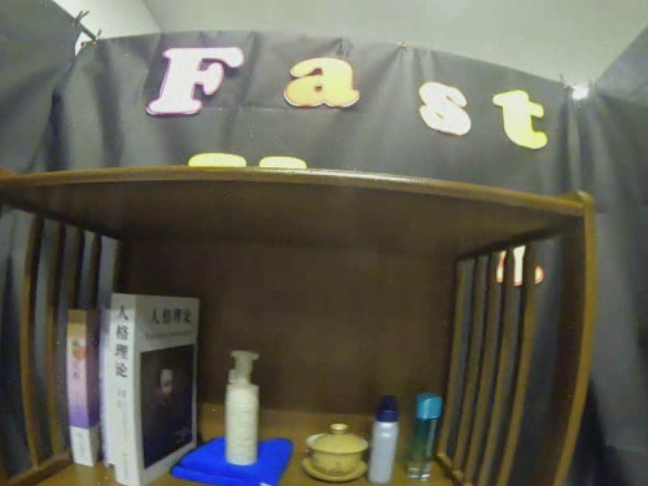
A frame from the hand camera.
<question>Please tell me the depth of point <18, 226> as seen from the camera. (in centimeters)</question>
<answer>Point <18, 226> sits about 87.3 centimeters away.</answer>
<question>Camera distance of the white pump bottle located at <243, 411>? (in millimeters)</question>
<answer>Its depth is about 499 millimeters.</answer>
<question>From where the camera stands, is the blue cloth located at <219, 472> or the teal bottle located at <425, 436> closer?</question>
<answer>It's the blue cloth.</answer>
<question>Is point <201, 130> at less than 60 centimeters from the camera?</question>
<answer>No</answer>
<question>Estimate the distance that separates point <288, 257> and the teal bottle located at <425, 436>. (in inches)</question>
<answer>Looks like 14.4 inches.</answer>
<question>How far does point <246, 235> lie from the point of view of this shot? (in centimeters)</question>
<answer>It's roughly 56.8 centimeters from the lens.</answer>
